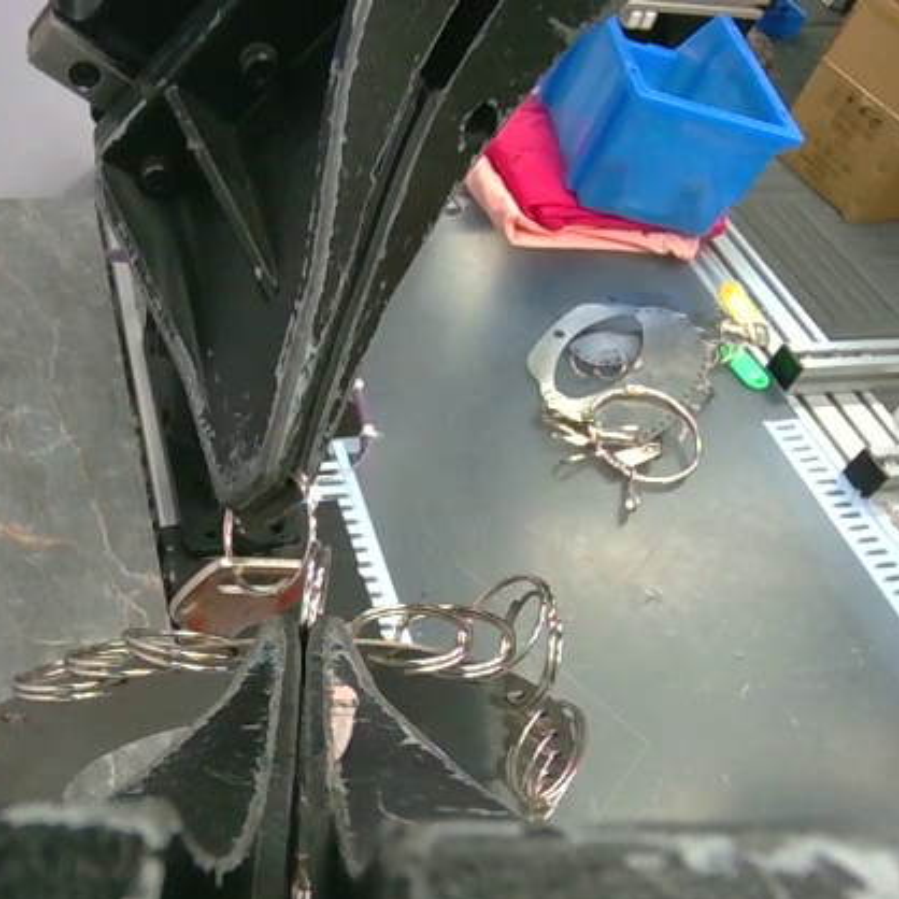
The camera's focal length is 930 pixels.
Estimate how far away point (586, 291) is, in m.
0.775
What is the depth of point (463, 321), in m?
0.724
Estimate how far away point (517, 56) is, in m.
0.164
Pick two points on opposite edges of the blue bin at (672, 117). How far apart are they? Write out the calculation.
Real span ≈ 20.0 cm
Opposite edges: (568, 181), (758, 63)
Span in pixels = √((758 − 568)² + (181 − 63)²) = 224 px
